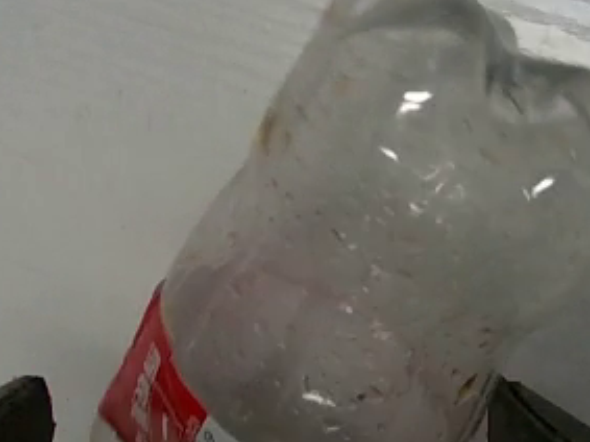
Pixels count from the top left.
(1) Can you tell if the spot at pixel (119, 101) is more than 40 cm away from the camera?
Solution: Nope
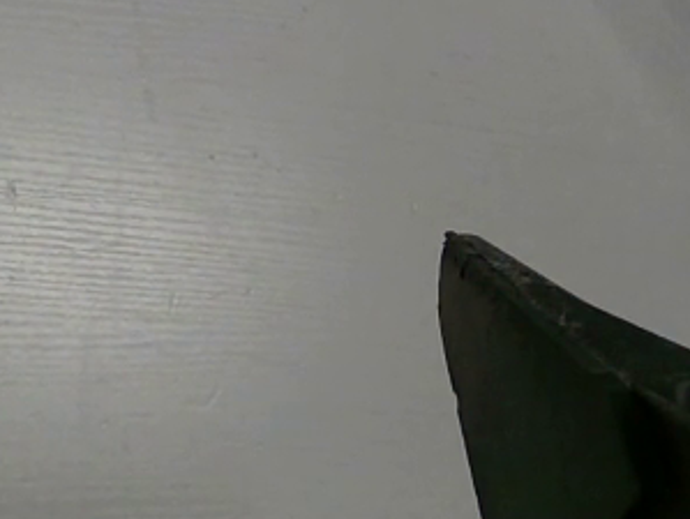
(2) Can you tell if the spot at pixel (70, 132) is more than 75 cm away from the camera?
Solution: Nope
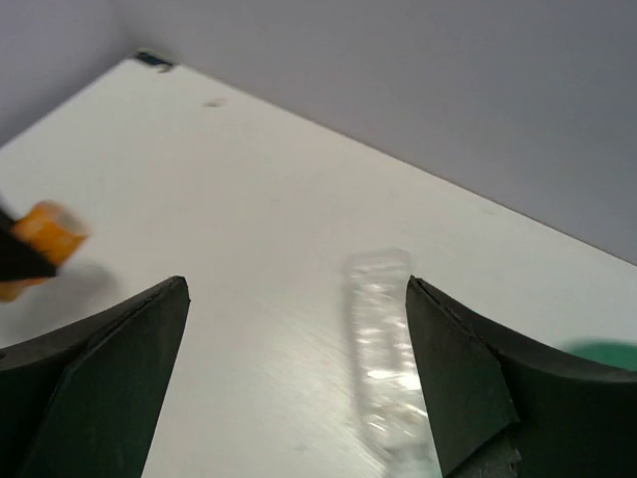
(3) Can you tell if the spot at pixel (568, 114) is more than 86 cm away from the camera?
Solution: Nope
